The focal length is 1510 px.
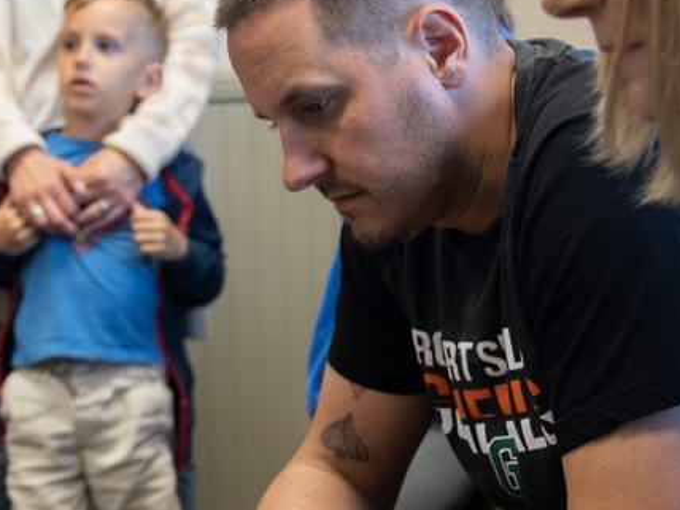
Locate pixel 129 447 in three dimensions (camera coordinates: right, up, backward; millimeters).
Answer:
(-295, -270, -2104)

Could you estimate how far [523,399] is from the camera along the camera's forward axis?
123 centimetres

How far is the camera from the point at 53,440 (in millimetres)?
2107

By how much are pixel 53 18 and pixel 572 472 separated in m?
1.33

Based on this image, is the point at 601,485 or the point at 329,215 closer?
the point at 601,485

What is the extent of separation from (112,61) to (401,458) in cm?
92

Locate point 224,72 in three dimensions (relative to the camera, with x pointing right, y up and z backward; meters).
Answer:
(-0.19, 0.31, -2.55)

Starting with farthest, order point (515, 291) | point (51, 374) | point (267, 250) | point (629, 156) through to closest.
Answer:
point (267, 250), point (51, 374), point (515, 291), point (629, 156)

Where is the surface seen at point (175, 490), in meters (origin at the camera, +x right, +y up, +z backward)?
(-0.24, -0.34, -2.18)

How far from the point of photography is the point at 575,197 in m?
1.14

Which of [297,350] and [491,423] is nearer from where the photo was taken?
[491,423]

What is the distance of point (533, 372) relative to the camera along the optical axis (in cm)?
120

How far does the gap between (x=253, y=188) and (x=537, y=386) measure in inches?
55.5

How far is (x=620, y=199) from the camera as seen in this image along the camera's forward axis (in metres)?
1.13

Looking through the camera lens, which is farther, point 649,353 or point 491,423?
point 491,423

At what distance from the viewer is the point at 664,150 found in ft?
2.78

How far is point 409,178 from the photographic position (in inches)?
49.0

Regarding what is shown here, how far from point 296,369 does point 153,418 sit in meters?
0.54

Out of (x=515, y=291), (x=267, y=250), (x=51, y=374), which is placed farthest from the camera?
(x=267, y=250)

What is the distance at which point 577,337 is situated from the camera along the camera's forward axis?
1113 millimetres

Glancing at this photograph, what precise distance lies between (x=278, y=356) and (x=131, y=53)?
68cm

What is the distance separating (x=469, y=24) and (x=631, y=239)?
0.27 m

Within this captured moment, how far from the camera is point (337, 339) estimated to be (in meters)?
1.45
